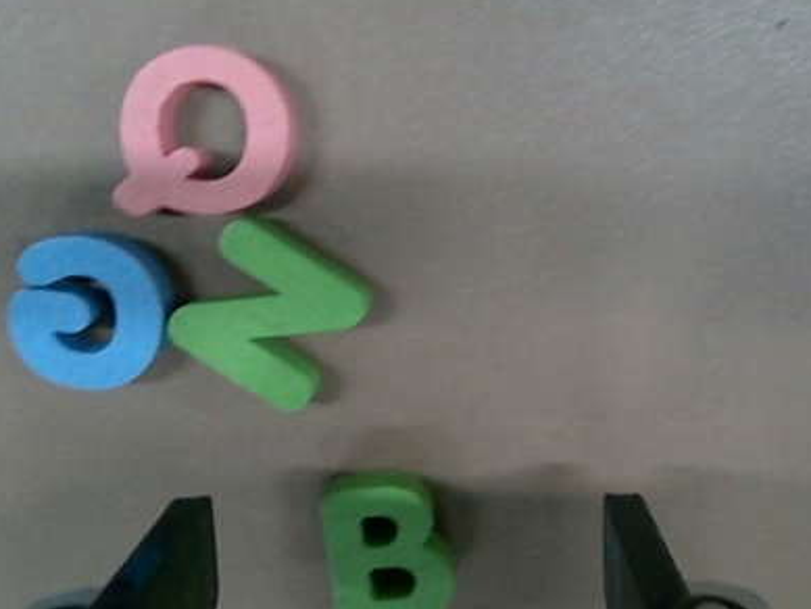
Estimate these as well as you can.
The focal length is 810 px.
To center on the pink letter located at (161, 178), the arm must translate left.
